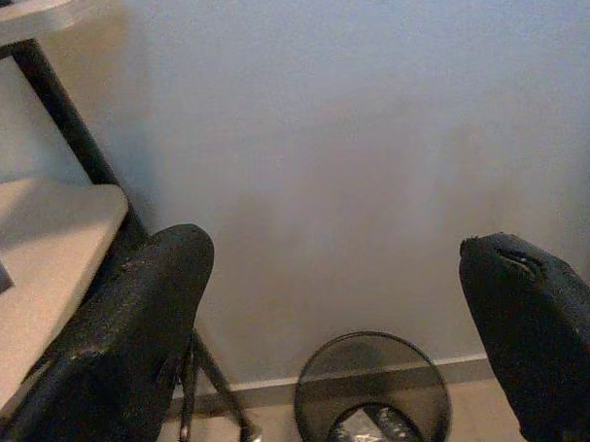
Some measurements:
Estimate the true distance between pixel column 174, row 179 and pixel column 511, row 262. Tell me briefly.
Straight line: 51.1 centimetres.
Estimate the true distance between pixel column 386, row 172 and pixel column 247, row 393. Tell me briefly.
Straight line: 61.6 centimetres.
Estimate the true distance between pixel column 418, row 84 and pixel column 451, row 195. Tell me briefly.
Straight line: 18.1 centimetres.
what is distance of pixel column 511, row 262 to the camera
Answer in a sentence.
It's about 7.9 centimetres away.
